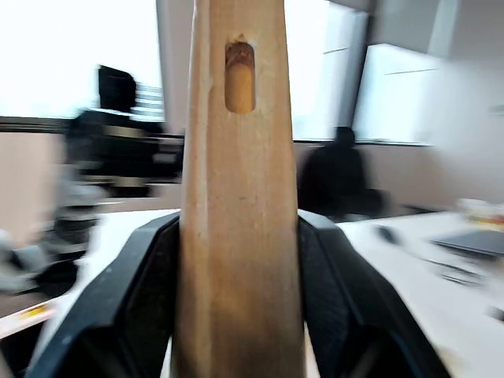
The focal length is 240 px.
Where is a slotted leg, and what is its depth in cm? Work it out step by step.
Pixel: (238, 157)
Edge pixels: (183, 188), (295, 188)
Size in pixels = 295 − 183 = 112 px
Actual size ≈ 3.8 cm
Depth = focal length × actual size / size in pixels = 240 × 3.8 / 112 = 8.1 cm
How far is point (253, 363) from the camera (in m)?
0.070
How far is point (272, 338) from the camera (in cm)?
7.1
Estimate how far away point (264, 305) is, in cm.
7.3
